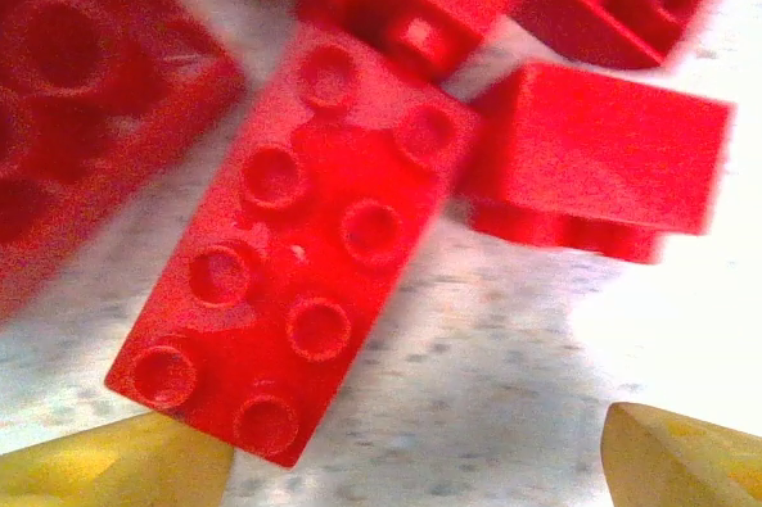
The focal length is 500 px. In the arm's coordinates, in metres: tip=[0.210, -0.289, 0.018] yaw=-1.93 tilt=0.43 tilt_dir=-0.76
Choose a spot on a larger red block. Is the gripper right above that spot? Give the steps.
Larger red block: pixel (278, 279)
Spot straight below the gripper: (409, 414)
Offset right in the picture ≈ -0.022 m
Offset up in the picture ≈ 0.031 m
Picture right, in the arm's axes = (cos(yaw), sin(yaw)) = (cos(-1.93), sin(-1.93)) = (-0.352, -0.936)
Picture up, in the arm's axes = (-sin(yaw), cos(yaw)) = (0.936, -0.352)
Move = offset right × picture right + offset up × picture up = -0.022 × (-0.352, -0.936) + 0.031 × (0.936, -0.352) = (0.037, 0.010) m
Goal = tip + move = (0.210, -0.289) + (0.037, 0.010) = (0.247, -0.279) m
Distance to move = √(0.037² + 0.010²) = 0.038 m
Lined up (within 0.02 m)? 0.038 ≥ 0.02, so no
